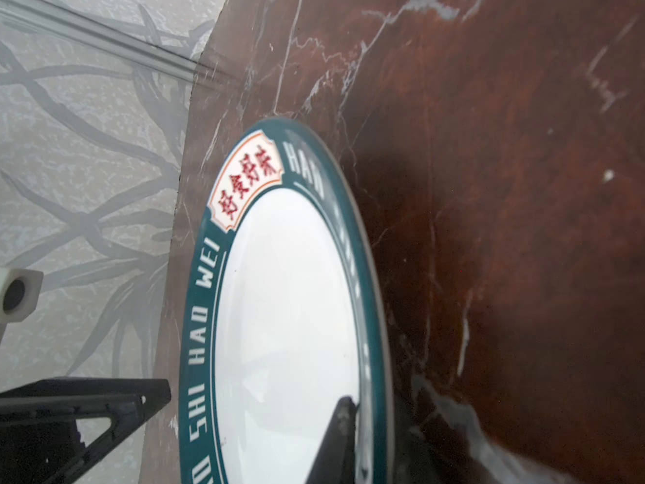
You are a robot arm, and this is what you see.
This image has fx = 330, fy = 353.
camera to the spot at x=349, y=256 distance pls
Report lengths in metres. Maybe 0.082 metres.
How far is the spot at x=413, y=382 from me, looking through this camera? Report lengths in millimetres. Its depth is about 95 millimetres.
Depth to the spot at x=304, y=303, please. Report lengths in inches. 5.5 inches or so.
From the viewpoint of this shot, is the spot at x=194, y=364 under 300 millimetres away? Yes.
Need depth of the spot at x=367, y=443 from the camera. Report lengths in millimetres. The depth is 73 millimetres.
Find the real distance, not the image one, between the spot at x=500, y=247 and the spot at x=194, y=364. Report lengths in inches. Close to 8.0 inches.
